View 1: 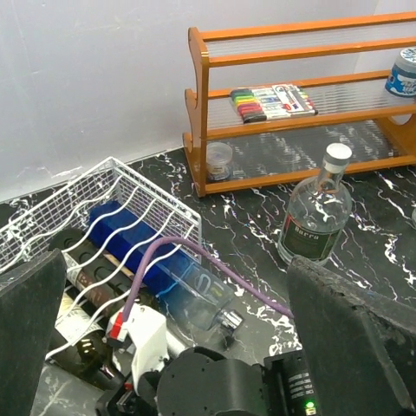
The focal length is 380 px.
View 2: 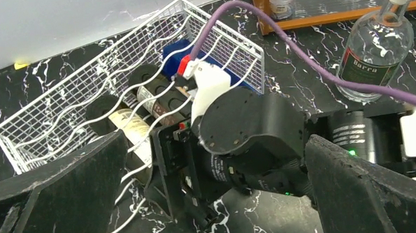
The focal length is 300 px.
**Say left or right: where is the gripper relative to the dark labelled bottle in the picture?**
left

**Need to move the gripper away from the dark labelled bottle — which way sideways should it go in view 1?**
right

